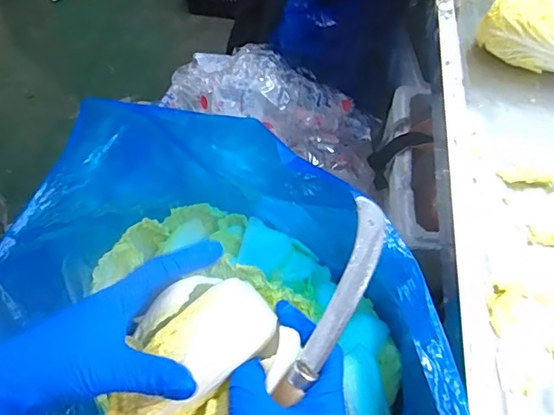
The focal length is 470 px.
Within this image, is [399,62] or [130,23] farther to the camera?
[130,23]

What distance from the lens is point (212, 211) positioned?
0.579 metres

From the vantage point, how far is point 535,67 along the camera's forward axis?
493 millimetres

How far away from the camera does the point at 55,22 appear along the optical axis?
1902 millimetres

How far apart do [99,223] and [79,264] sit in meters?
0.045

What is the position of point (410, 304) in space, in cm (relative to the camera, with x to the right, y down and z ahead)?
(8.9, 6.5, 31.8)

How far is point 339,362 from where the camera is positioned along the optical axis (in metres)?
0.296

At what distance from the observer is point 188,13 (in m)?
1.856

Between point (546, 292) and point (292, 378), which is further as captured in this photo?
point (546, 292)

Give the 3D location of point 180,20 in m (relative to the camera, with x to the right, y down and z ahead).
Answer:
(-0.384, -0.746, 1.864)

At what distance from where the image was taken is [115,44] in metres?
1.857

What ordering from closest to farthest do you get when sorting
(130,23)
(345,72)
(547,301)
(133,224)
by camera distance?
(547,301)
(133,224)
(345,72)
(130,23)

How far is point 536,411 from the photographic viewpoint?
344mm

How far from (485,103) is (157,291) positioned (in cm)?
37.5

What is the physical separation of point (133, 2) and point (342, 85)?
123.7 cm

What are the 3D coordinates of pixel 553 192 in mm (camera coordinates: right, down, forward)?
(253, -14, 435)

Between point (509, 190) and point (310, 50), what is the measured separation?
677mm

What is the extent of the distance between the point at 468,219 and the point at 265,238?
10.05 inches

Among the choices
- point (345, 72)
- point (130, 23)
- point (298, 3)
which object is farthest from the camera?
point (130, 23)

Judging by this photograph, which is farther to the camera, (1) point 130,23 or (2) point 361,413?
(1) point 130,23

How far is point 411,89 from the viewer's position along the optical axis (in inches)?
37.75

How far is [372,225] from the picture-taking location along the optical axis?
0.277 metres

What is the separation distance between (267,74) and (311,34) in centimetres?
14.7
